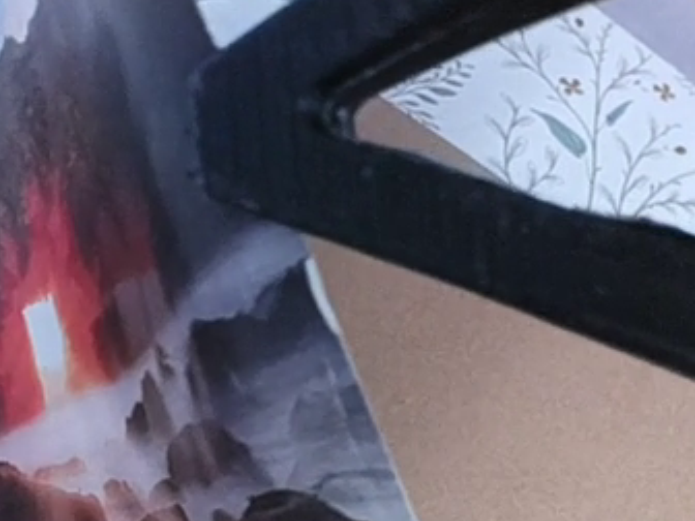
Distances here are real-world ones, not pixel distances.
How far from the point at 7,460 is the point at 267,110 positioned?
8.23 inches

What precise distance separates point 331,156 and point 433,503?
20.1 cm

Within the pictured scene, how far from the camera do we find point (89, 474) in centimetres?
22.7

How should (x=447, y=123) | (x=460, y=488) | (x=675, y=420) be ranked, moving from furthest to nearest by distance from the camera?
(x=447, y=123)
(x=675, y=420)
(x=460, y=488)

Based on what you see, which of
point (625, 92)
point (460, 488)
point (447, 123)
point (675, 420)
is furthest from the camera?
point (625, 92)

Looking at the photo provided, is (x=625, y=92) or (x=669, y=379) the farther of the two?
(x=625, y=92)

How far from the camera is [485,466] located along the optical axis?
251mm

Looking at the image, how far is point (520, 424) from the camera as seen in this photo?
26.1 centimetres

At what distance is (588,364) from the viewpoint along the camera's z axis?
10.89 inches

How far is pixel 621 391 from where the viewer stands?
273 millimetres

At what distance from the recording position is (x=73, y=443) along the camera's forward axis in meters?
0.231

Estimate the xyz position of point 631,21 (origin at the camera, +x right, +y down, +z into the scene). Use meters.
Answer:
(0.174, -0.146, 0.392)

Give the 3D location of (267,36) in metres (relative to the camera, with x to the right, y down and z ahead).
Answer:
(-0.008, -0.023, 0.070)

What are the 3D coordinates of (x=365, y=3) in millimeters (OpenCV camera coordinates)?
(2, -25, 65)

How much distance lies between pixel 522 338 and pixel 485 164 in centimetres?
8.8

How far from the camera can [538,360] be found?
0.274 m

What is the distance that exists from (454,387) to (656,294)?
21.6 cm

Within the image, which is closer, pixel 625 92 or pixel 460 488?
pixel 460 488

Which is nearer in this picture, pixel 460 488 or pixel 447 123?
pixel 460 488

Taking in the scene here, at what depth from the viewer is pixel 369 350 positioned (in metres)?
0.267

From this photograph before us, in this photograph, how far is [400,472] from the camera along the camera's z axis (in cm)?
24.6

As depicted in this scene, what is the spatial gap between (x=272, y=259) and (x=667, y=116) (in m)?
0.341
